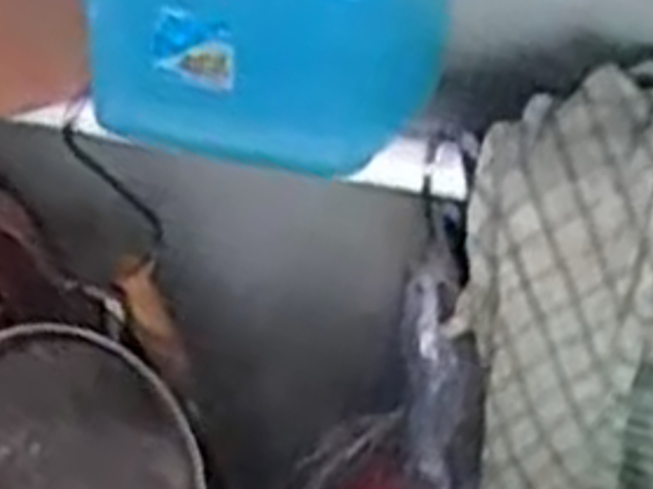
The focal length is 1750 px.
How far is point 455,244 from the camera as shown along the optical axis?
2.348ft

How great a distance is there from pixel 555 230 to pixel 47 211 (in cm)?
35.1

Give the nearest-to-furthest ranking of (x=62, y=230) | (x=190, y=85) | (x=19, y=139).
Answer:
(x=190, y=85) < (x=19, y=139) < (x=62, y=230)

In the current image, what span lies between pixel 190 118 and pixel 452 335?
14.1 centimetres

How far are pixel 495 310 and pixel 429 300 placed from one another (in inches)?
1.62

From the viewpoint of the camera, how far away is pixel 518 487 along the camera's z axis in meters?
0.676

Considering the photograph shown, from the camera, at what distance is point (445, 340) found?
2.374 feet

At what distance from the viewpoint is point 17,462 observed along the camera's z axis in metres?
0.860

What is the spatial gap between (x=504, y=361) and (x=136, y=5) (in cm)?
19.1

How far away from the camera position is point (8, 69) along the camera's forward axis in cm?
70.1

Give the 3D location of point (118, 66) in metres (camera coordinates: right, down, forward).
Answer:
(-0.082, -0.070, 0.687)

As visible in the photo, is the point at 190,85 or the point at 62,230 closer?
the point at 190,85

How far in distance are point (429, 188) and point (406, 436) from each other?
123 mm

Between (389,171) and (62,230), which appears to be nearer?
(389,171)

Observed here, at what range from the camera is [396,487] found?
772 mm

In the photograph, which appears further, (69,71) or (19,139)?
(19,139)

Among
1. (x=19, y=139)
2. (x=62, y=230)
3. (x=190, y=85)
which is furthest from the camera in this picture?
(x=62, y=230)

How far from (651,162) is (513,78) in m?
0.102

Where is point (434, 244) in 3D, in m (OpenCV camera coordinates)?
(0.043, 0.000, 0.723)

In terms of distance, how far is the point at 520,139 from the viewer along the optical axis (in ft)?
2.152

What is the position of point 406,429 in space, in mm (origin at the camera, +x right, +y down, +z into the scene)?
(33, 78, 754)

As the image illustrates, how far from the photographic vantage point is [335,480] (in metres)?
0.789

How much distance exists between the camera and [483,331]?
0.682 meters
